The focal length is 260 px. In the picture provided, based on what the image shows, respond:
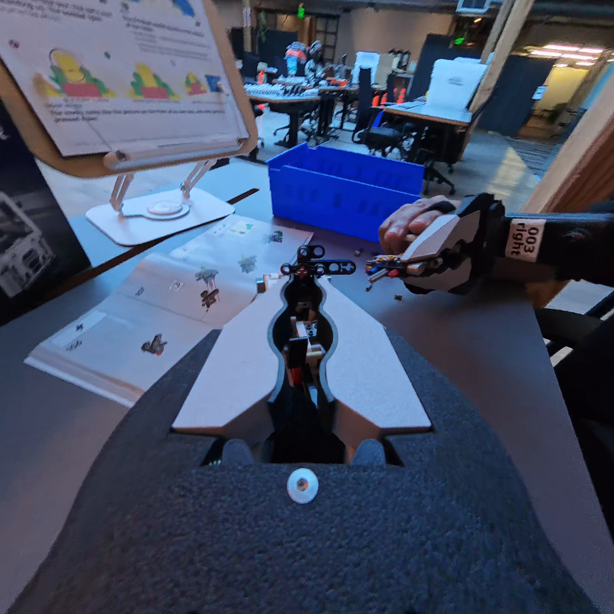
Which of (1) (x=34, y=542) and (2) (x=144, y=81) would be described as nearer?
(1) (x=34, y=542)

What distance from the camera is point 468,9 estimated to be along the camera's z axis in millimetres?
4661

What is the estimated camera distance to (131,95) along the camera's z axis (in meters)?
0.332

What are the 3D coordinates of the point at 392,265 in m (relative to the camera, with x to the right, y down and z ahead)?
(0.062, -0.030, 0.187)

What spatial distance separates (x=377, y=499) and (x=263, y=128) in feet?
16.967

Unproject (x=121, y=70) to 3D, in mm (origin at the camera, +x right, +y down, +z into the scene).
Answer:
(-233, -296, 323)

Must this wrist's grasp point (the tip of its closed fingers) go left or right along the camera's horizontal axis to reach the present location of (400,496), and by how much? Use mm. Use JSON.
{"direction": "right", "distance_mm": 18}

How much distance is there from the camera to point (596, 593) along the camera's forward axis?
0.172 metres

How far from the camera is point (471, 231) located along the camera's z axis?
0.738ft

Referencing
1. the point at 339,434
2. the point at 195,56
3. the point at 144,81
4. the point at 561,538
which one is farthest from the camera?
the point at 195,56

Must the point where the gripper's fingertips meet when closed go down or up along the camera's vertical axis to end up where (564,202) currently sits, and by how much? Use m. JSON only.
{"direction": "up", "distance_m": 0.246}

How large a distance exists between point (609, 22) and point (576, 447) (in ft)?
25.317

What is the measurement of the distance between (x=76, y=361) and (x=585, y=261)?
1.531ft

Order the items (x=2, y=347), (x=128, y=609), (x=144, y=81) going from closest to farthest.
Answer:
(x=128, y=609) → (x=2, y=347) → (x=144, y=81)

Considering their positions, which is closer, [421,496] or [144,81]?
[421,496]

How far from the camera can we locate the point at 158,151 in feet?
1.123

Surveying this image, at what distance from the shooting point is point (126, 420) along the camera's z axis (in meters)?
0.065

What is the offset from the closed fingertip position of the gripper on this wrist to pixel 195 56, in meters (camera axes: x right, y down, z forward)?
(-0.169, -0.367, 0.239)

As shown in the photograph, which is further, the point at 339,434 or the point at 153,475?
the point at 339,434

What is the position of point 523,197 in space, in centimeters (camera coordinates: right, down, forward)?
(281.0, -142.5, 335.1)

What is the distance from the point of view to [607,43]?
4.490m

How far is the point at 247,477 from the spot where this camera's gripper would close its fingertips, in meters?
0.113

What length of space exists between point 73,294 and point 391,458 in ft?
1.340

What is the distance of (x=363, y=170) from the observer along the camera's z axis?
1.959ft

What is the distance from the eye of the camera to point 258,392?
72 millimetres

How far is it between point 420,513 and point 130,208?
0.602 metres

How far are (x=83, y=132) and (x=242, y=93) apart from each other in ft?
0.908
